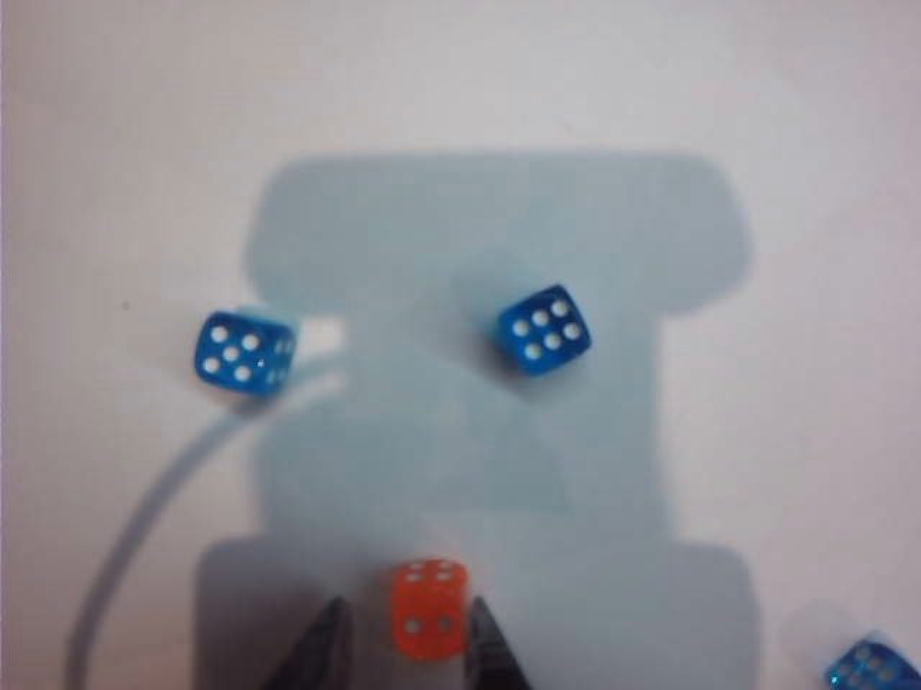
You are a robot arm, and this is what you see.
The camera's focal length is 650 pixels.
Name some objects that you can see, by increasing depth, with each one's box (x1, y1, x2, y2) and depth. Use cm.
- blue die: [498, 285, 591, 375], 10.0 cm
- blue die: [194, 312, 295, 394], 10.1 cm

